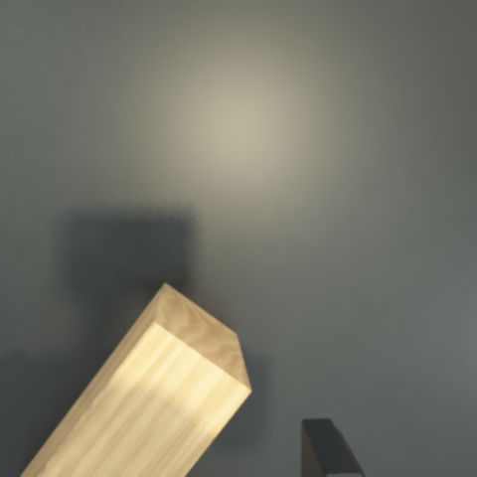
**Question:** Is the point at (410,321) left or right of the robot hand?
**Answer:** right

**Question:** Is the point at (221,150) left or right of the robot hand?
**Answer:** right

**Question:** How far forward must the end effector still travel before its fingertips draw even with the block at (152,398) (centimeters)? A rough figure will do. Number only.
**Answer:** 5

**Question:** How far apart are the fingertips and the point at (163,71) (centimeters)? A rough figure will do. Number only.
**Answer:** 16

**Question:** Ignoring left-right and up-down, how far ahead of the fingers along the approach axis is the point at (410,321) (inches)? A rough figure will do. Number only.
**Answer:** 4

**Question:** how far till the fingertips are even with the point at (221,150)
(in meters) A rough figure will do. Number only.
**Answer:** 0.11

